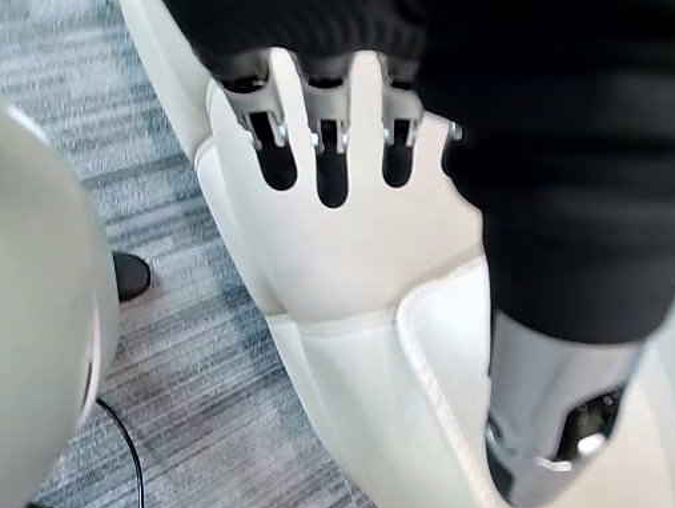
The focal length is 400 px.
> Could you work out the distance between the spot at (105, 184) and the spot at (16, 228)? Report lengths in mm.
487 mm.
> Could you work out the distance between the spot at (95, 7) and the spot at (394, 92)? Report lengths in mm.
684 mm.
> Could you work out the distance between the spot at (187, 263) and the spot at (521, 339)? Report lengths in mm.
602 mm.
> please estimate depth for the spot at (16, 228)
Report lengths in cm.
16.0 cm.
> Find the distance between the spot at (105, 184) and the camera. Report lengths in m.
0.595 m.
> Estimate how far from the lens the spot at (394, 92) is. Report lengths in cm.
14.1 cm.
